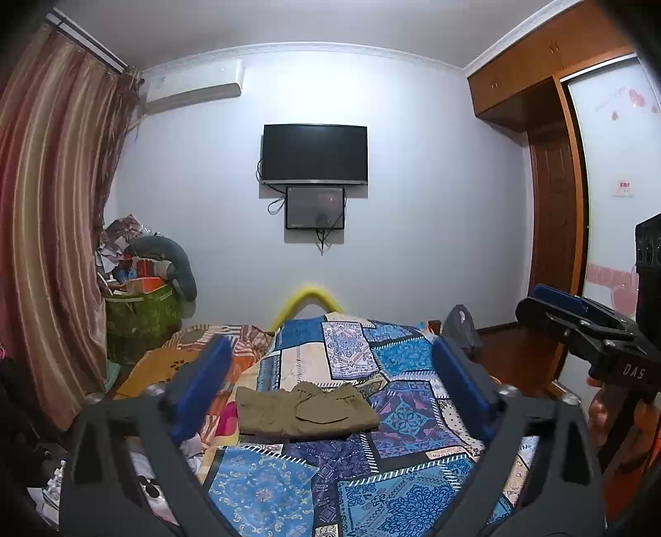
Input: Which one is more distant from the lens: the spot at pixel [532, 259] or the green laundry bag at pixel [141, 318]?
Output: spot at pixel [532, 259]
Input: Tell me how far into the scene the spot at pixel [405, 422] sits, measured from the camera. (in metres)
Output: 0.51
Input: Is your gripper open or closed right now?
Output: Wide open
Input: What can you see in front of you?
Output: I see a bedroom with a folded olive-brown garment lying on a blue patchwork bedspread, a black screen on the white wall beyond, a striped curtain on the left and wooden cabinets on the right.
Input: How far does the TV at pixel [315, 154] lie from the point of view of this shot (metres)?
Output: 1.61
